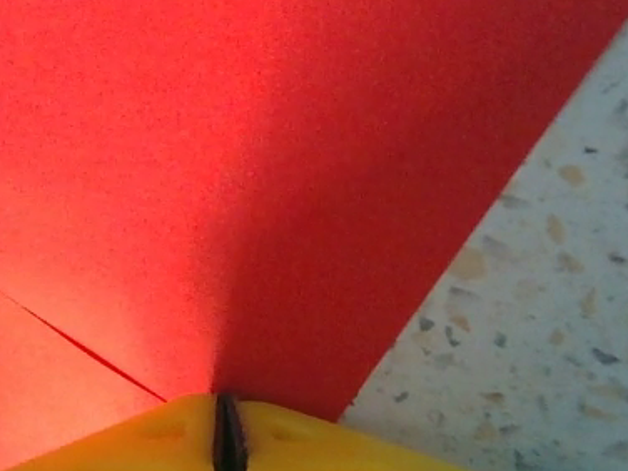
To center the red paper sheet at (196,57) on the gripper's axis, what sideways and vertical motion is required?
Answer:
left by 0.2 inches, then up by 2.0 inches
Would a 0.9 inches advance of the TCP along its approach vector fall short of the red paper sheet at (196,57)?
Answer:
nope
